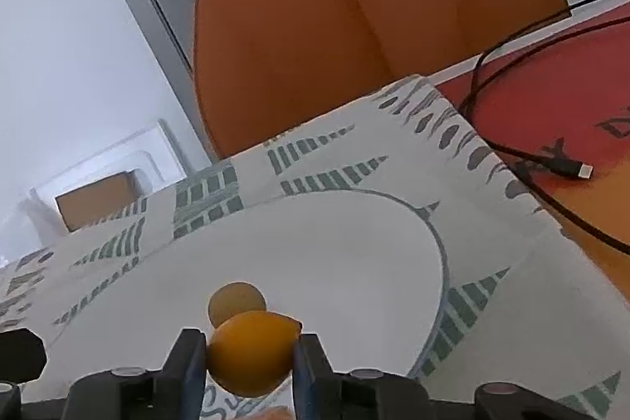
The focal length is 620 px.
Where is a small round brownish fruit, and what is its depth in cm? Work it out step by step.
Position in the image: (233, 291)
Opposite edges: (207, 311), (260, 291)
Apparent span = √((260 - 207)² + (311 - 291)²) = 57 px
Physical span ≈ 2.7 cm
Depth = focal length · physical span / apparent span = 620 · 2.7 / 57 = 29.4 cm
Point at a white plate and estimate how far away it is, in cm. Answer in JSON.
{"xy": [353, 265], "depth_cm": 28.0}
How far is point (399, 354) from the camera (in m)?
0.199
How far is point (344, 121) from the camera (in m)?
0.506
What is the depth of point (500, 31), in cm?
69.8
